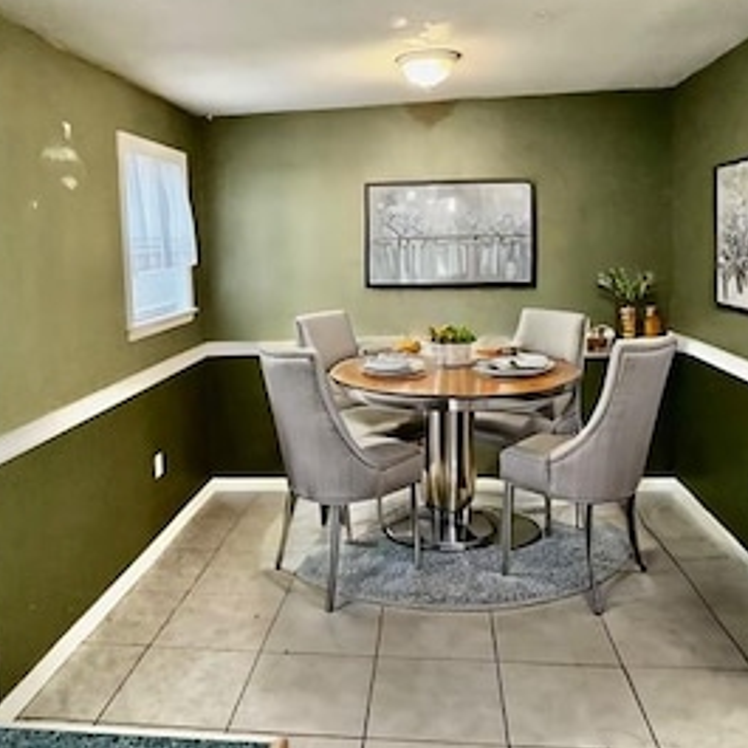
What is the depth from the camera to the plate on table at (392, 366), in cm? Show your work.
Edge pixels: (361, 364), (423, 366)
Actual size across the line of sight ≈ 30.4 cm
Apparent size = √((423 - 361)² + (366 - 364)²) = 62 px
Focal length ≈ 740 px
Distance from the camera = focal length · actual size / apparent size = 740 · 30.4 / 62 = 362.8 cm
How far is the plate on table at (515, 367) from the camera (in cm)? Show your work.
Edge pixels: (476, 365), (555, 365)
Actual size across the line of sight ≈ 37.5 cm
Apparent size = 555 - 476 = 79 px
Distance from the camera = focal length · actual size / apparent size = 740 · 37.5 / 79 = 351.3 cm
